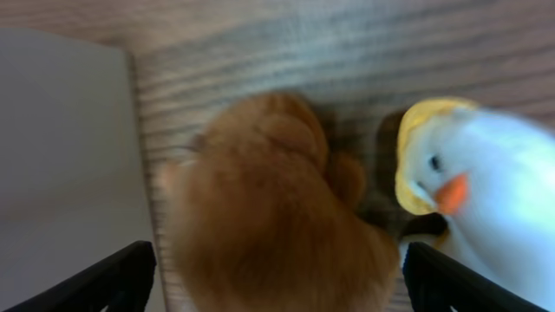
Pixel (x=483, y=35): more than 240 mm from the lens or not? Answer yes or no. No
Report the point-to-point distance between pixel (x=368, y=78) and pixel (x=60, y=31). 176 mm
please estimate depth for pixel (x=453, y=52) 131 mm
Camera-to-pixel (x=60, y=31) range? 161 mm
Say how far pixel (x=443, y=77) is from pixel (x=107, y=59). 168 mm
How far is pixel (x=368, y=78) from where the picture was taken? 140 mm
